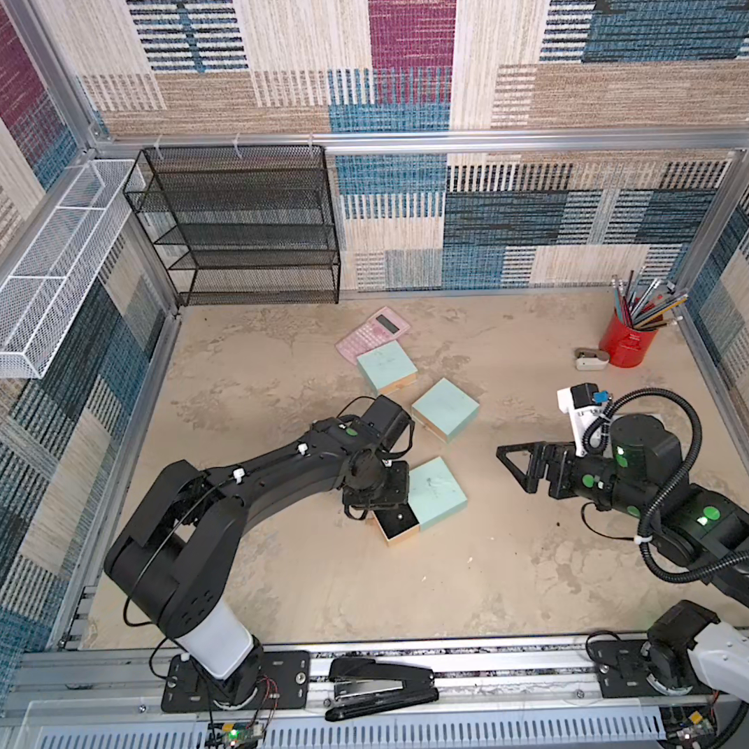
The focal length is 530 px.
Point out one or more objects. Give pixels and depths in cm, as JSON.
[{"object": "red pencil cup", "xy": [624, 346], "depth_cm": 103.9}, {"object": "pink calculator", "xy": [382, 327], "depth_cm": 114.6}, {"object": "black wire shelf rack", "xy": [223, 222], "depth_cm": 111.9}]
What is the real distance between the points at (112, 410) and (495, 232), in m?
0.85
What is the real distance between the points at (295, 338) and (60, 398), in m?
0.45
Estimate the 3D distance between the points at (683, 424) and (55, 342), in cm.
105.0
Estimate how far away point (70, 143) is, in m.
0.92
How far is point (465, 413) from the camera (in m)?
0.99
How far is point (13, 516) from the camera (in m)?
0.76
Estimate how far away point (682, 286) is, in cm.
124.2
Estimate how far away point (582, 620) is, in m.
0.80
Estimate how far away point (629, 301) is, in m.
1.05
